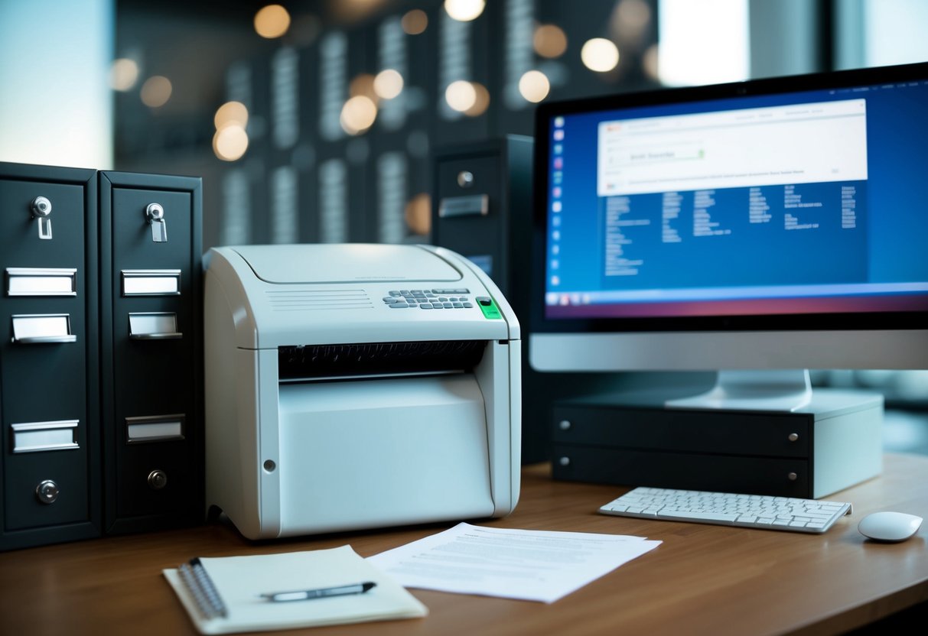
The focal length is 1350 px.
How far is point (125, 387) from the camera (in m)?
1.524
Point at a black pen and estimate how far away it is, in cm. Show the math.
Pixel: (318, 592)
Edges: (262, 597), (376, 584)
Apparent span = √((376 - 262)² + (597 - 584)²) = 115 px
Physical span ≈ 10.4 cm
Depth = focal length · physical span / apparent span = 1350 · 10.4 / 115 = 122.1 cm
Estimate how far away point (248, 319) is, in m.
1.429
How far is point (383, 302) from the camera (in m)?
1.506
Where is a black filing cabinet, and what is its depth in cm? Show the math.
Pixel: (151, 349)
Edges: (151, 174), (153, 527)
Apparent span = √((153 - 151)² + (527 - 174)²) = 353 px
Physical span ≈ 40.3 cm
Depth = focal length · physical span / apparent span = 1350 · 40.3 / 353 = 154.1 cm
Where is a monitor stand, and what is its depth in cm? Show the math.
Pixel: (753, 391)
Edges: (667, 400), (810, 386)
Apparent span = √((810 - 667)² + (400 - 386)²) = 144 px
Physical span ≈ 19.2 cm
Depth = focal length · physical span / apparent span = 1350 · 19.2 / 144 = 180.0 cm
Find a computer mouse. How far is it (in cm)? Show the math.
Pixel: (889, 526)
Edges: (857, 527), (920, 525)
Apparent span = √((920 - 857)² + (527 - 525)²) = 63 px
Physical span ≈ 6.6 cm
Depth = focal length · physical span / apparent span = 1350 · 6.6 / 63 = 141.4 cm
